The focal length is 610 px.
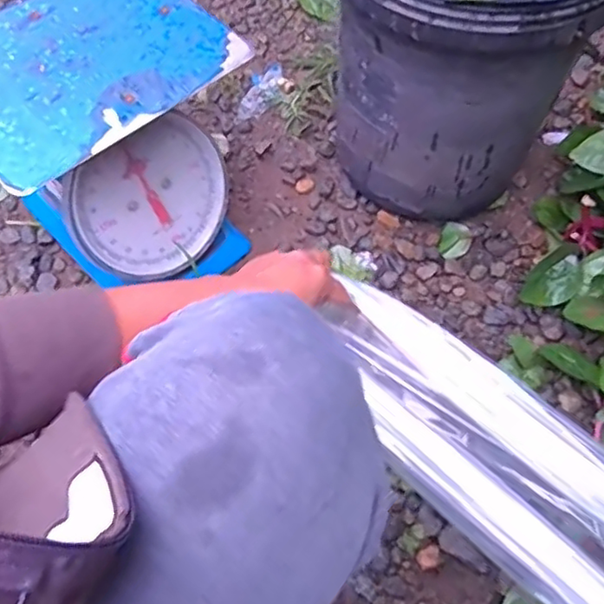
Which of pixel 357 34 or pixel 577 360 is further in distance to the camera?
pixel 577 360

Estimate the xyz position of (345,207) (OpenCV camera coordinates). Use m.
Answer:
(0.062, -0.137, 0.882)

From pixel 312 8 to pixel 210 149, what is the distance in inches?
18.02

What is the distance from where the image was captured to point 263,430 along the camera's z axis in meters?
0.267

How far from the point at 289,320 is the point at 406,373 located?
0.896 ft

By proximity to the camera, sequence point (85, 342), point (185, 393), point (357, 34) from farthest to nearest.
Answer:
point (357, 34)
point (85, 342)
point (185, 393)

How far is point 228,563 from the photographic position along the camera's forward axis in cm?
27.0

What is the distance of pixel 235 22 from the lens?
1.040 metres

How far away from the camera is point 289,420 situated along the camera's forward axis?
0.268m

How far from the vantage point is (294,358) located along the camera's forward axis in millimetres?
275

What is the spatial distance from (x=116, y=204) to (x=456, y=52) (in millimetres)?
408

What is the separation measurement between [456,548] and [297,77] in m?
0.714

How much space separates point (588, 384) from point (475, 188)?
26.8cm

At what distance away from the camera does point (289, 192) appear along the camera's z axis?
893mm

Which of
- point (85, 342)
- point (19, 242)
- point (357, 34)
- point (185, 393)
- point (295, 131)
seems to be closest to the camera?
point (185, 393)

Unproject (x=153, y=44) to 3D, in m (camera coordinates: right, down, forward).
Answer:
(-0.161, -0.280, 0.637)

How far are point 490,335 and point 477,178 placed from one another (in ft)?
0.658

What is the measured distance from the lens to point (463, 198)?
0.818m

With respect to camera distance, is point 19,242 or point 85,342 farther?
point 19,242

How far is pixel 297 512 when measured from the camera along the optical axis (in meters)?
0.276

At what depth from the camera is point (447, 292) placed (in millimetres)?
828

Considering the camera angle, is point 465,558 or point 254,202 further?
point 254,202

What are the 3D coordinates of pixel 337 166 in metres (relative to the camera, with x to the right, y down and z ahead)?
(0.053, -0.203, 0.911)
